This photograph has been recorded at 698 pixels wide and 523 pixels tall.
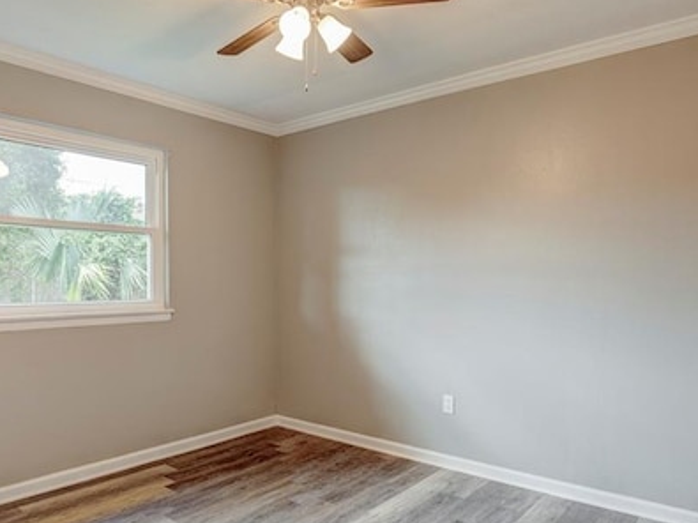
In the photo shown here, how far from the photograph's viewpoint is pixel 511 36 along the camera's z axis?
2996 millimetres

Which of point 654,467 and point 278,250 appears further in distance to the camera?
point 278,250

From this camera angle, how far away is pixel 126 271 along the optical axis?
137 inches

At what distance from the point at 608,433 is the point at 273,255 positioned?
2.76 meters

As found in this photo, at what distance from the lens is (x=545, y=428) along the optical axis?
10.6 feet

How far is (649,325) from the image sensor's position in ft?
9.76

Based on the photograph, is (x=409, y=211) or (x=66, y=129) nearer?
(x=66, y=129)

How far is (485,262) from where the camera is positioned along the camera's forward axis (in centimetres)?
350

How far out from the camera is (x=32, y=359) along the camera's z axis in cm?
290

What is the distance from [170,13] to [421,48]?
4.51 ft

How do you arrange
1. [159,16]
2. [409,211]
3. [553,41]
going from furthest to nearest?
[409,211] > [553,41] > [159,16]

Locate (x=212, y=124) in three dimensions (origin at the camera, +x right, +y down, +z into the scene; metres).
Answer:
(-1.06, -1.05, 4.05)

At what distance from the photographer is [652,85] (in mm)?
3015

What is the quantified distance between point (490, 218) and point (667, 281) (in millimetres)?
1012

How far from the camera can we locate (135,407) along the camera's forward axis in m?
3.41

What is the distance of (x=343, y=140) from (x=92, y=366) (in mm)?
2463

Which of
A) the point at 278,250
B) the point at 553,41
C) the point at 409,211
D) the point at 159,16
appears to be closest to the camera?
the point at 159,16

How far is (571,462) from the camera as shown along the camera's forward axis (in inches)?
124

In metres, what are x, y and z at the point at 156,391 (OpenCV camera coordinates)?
(-1.36, 0.91, 3.55)

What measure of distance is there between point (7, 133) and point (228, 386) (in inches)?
91.8

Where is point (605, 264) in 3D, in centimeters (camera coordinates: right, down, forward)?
(140, 2, 311)

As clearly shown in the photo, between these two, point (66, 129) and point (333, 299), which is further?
point (333, 299)

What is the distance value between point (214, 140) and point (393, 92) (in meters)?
1.39
